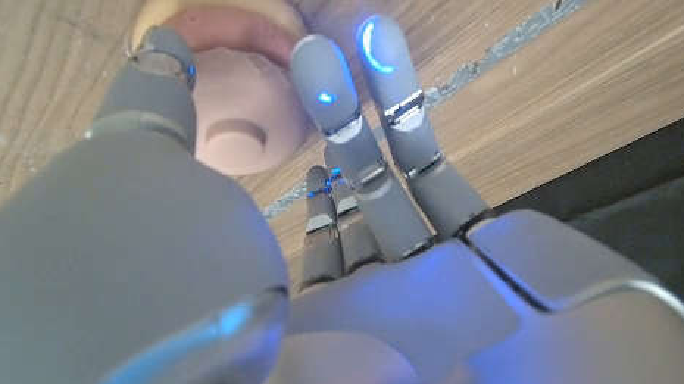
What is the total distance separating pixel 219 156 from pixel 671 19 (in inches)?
12.45

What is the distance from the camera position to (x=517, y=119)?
288 millimetres

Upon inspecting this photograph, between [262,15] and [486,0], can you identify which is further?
[486,0]

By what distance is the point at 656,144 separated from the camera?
34.9 cm

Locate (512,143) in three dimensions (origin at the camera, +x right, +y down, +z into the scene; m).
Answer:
(0.169, -0.044, 0.317)

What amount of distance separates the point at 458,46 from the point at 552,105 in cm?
13.0

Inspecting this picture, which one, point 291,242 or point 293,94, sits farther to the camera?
point 291,242

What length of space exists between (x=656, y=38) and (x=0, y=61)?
0.41 m

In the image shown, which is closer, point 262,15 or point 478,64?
point 262,15

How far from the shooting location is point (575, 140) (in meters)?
0.34

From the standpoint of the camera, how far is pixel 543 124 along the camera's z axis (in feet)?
0.98

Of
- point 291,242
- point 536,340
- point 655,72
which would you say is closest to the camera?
point 536,340

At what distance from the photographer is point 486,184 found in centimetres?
37.8

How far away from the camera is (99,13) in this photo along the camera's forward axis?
6.23 inches

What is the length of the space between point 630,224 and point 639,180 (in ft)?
0.16

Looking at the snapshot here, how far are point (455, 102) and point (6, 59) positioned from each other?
0.875 ft

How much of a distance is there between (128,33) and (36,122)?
0.09 metres

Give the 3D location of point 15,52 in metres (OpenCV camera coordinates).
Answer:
(-0.157, -0.062, 0.166)

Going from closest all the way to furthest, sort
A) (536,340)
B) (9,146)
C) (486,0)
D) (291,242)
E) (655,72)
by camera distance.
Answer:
(536,340)
(486,0)
(9,146)
(655,72)
(291,242)

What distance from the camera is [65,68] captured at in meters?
0.18

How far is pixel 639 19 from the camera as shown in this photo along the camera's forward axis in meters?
0.22

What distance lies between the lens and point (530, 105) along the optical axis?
0.27 meters

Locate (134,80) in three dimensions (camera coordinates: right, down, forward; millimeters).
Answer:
(-47, -23, 77)
